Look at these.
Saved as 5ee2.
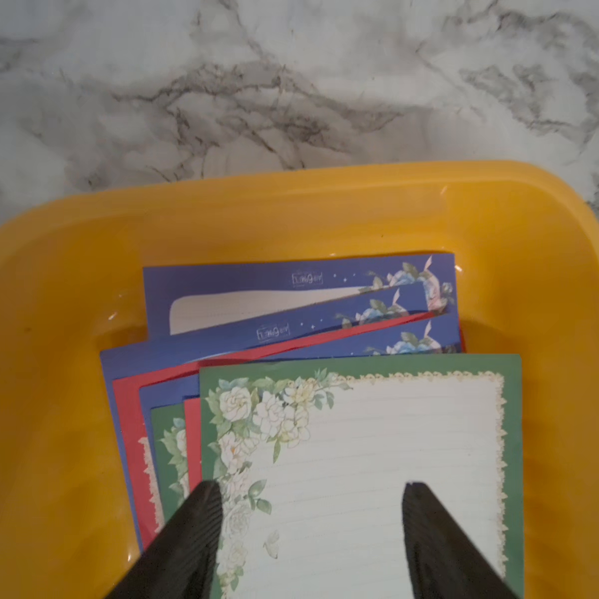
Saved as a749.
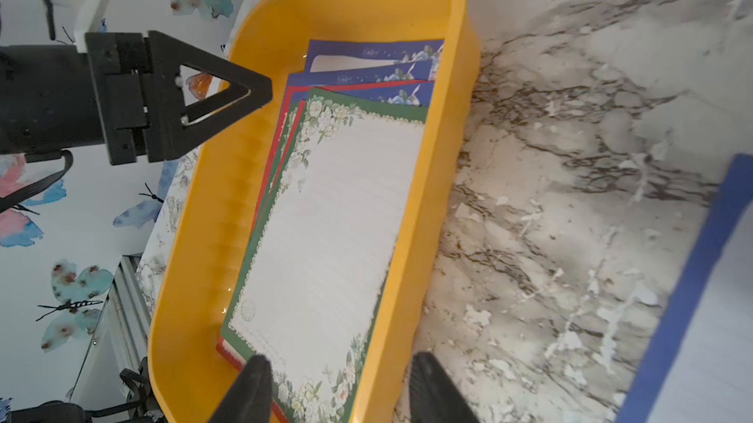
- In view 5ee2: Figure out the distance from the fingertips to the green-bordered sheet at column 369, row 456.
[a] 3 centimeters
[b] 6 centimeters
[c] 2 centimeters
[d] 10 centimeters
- d
